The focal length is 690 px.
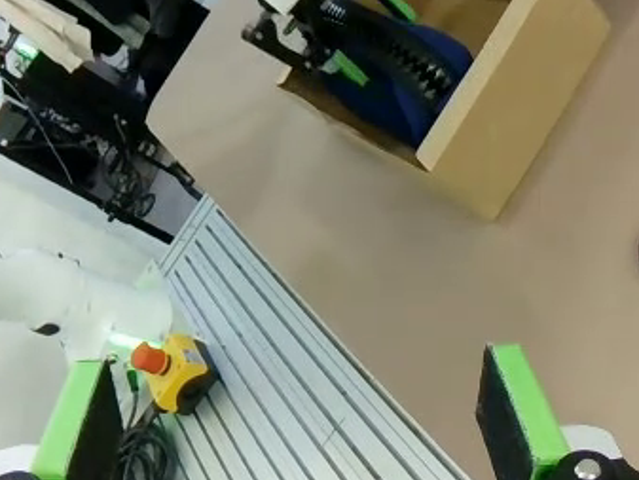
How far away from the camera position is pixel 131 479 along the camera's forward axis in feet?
2.906

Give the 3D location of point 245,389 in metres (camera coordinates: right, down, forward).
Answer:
(-0.090, 0.187, 0.836)

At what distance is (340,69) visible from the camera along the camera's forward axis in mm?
532

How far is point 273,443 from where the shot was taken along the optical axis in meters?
0.762

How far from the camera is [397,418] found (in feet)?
2.164

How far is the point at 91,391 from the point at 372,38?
408mm

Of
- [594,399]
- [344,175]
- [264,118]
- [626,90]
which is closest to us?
[594,399]

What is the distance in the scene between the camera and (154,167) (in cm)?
326.4

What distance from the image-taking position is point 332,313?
1.918 feet

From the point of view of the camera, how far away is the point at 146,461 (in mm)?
896

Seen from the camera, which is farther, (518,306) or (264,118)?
(264,118)

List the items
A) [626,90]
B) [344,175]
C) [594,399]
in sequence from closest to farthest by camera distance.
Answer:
[594,399]
[626,90]
[344,175]

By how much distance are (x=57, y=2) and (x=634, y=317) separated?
1.894m

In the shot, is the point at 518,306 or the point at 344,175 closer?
the point at 518,306

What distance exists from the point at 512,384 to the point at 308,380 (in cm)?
66.0

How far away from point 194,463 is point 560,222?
23.34 inches

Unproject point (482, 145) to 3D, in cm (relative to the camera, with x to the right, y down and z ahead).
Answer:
(11.3, -6.4, 46.1)

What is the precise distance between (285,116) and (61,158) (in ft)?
9.114

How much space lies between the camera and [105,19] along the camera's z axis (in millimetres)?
1867

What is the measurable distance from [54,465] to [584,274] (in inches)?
15.29

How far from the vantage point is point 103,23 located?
6.160 ft

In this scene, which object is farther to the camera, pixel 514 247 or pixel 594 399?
pixel 514 247

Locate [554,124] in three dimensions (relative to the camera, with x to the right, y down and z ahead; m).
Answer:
(0.177, -0.084, 0.489)
